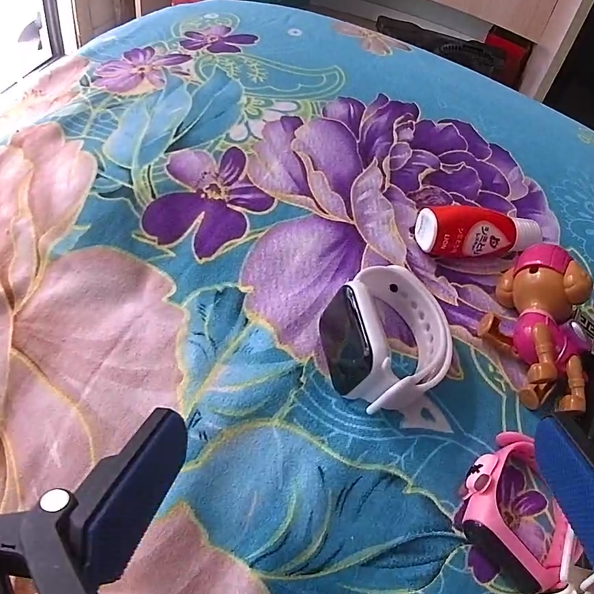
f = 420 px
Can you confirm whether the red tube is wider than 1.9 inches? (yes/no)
No
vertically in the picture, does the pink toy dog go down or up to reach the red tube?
Up
